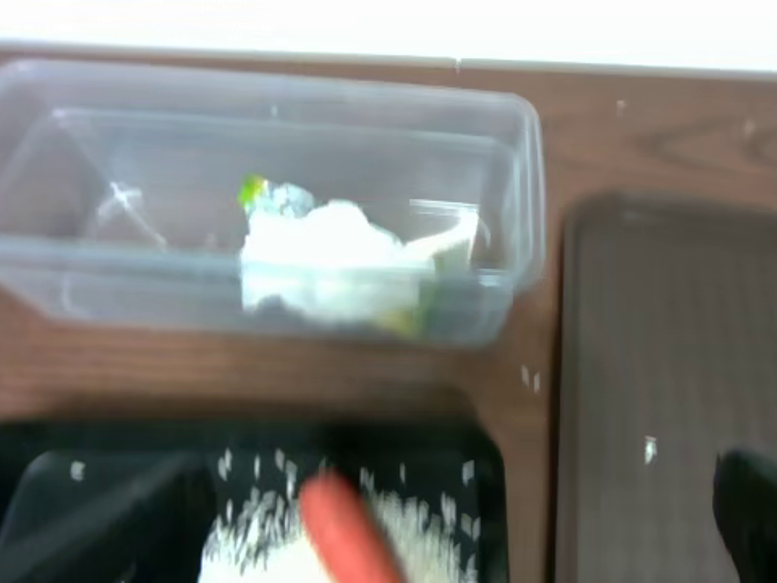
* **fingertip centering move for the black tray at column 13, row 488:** left 24.1 cm, down 14.5 cm
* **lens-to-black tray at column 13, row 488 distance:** 27.9 cm
